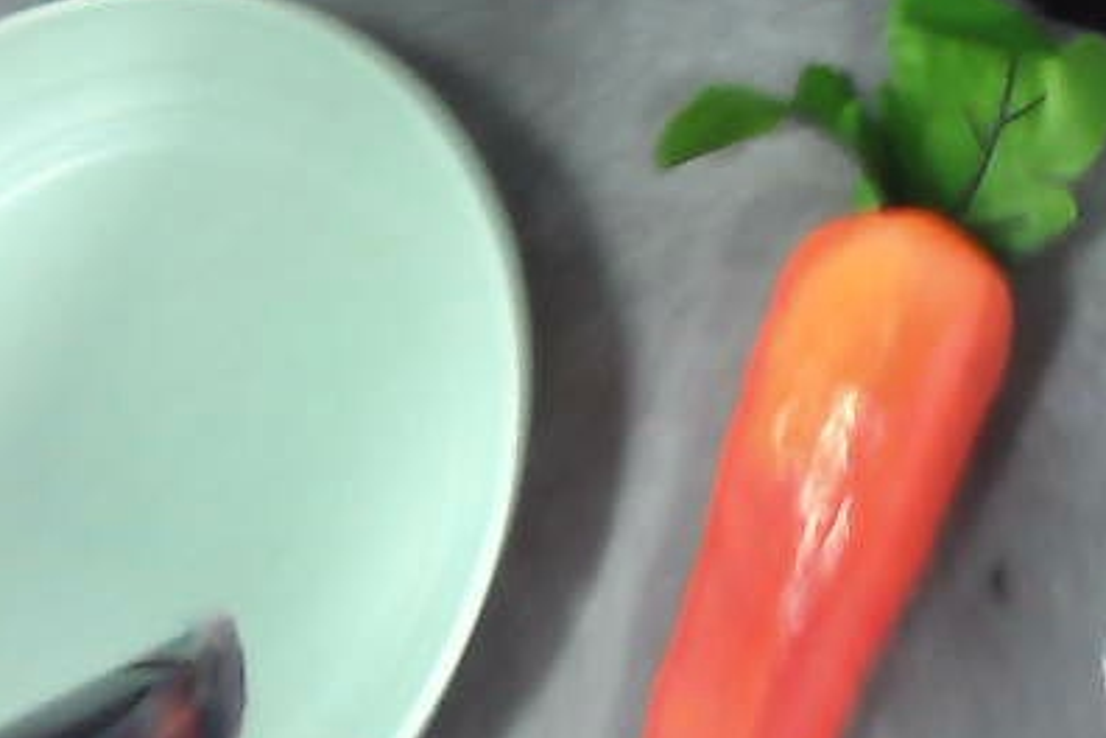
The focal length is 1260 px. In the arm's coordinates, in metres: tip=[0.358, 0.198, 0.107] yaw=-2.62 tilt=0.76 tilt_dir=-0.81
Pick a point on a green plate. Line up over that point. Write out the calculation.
Green plate: pixel (107, 443)
Going straight down, the gripper lands at: (775, 730)
Gap right in the image ≈ -0.143 m
Gap up in the image ≈ 0.062 m
Image right, in the arm's axes = (cos(yaw), sin(yaw)) = (cos(-2.62), sin(-2.62)) = (-0.867, -0.498)
Image up, in the arm's axes = (-sin(yaw), cos(yaw)) = (0.498, -0.867)
Move = gap right × image right + gap up × image up = -0.143 × (-0.867, -0.498) + 0.062 × (0.498, -0.867) = (0.155, 0.017) m
Goal = tip + move = (0.358, 0.198) + (0.155, 0.017) = (0.513, 0.215) m
Distance to move = √(0.155² + 0.017²) = 0.156 m
Lined up before moving (within 0.02 m)? 0.156 ≥ 0.02, so no
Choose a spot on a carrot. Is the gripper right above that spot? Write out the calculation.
Carrot: pixel (819, 582)
Going straight down, the gripper lands at: (775, 730)
Gap right in the image ≈ 0.008 m
Gap up in the image ≈ 0.022 m
Image right, in the arm's axes = (cos(yaw), sin(yaw)) = (cos(-2.62), sin(-2.62)) = (-0.867, -0.498)
Image up, in the arm's axes = (-sin(yaw), cos(yaw)) = (0.498, -0.867)
Move = gap right × image right + gap up × image up = 0.008 × (-0.867, -0.498) + 0.022 × (0.498, -0.867) = (0.004, -0.023) m
Goal = tip + move = (0.358, 0.198) + (0.004, -0.023) = (0.362, 0.175) m
Distance to move = √(0.004² + (-0.023)²) = 0.023 m
Lined up (within 0.02 m)? 0.023 ≥ 0.02, so no
